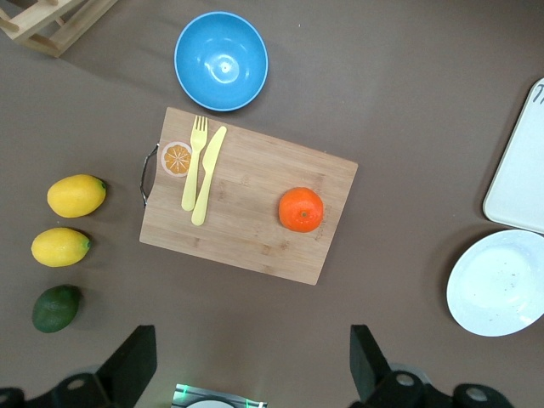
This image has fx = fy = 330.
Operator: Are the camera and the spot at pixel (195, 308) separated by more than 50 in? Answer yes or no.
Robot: No
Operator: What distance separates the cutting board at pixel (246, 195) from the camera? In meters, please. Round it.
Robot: 0.56 m, roughly.
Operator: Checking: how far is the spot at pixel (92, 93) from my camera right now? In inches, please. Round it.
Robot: 20 in.
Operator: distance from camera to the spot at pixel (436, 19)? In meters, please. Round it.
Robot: Somewhere near 0.53 m.
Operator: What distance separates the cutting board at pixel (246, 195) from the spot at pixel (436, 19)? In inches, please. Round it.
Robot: Somewhere around 17 in.
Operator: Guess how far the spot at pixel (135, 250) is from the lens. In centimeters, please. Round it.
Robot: Looks like 59 cm.
